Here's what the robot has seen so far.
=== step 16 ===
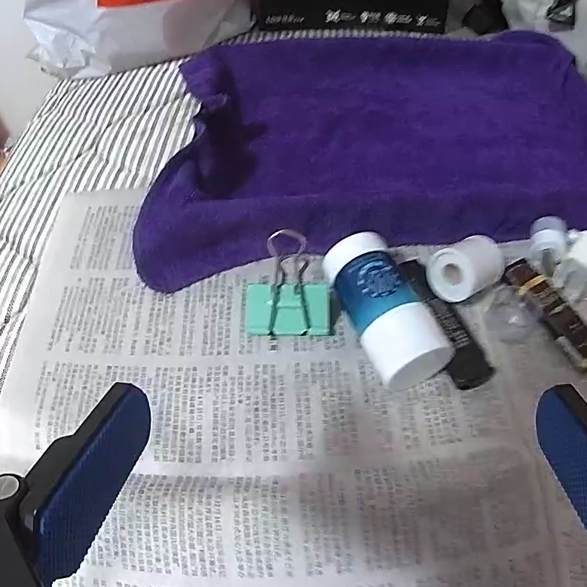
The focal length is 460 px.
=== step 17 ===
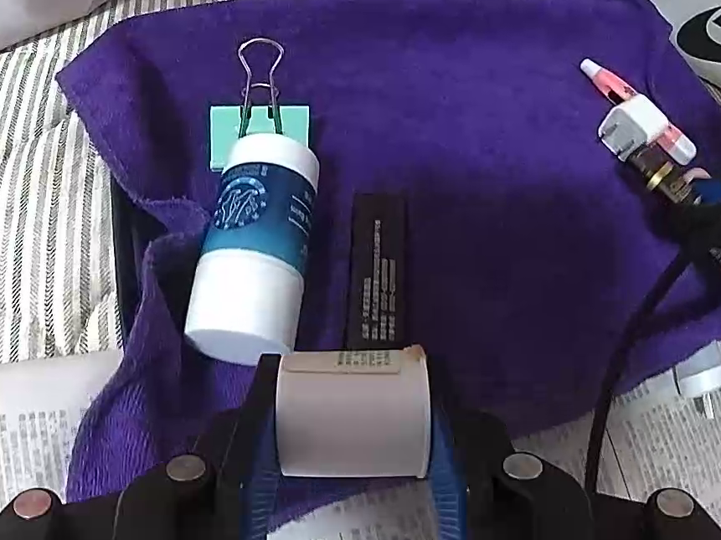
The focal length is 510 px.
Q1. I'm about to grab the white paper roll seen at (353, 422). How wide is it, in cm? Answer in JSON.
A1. {"result_cm": 3.1}

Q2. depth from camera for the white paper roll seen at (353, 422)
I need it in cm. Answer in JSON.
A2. {"result_cm": 9.8}

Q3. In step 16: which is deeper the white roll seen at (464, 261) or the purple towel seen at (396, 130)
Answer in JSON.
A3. {"result": "purple towel"}

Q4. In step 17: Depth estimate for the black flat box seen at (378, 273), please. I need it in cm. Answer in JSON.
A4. {"result_cm": 18.4}

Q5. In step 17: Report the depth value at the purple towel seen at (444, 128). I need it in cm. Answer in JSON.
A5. {"result_cm": 24.1}

